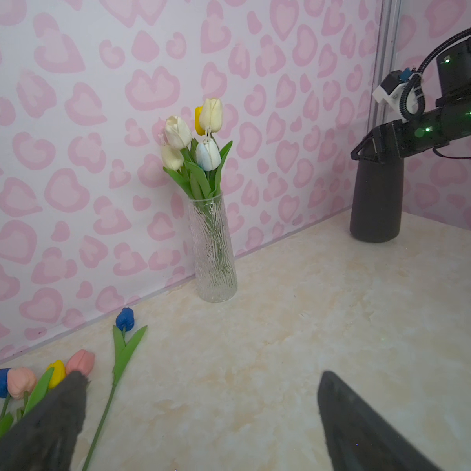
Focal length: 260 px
Input: A point one quarter of the way from the thin green stem seen at <89, 455> toward the vase seen at <207, 214> lies on which side of the thin green stem seen at <89, 455>, right or left?
Output: right
Input: If the thin green stem seen at <89, 455> were moved slightly rightward in the frame, would it get farther from the vase seen at <207, 214> in the image?
Output: no
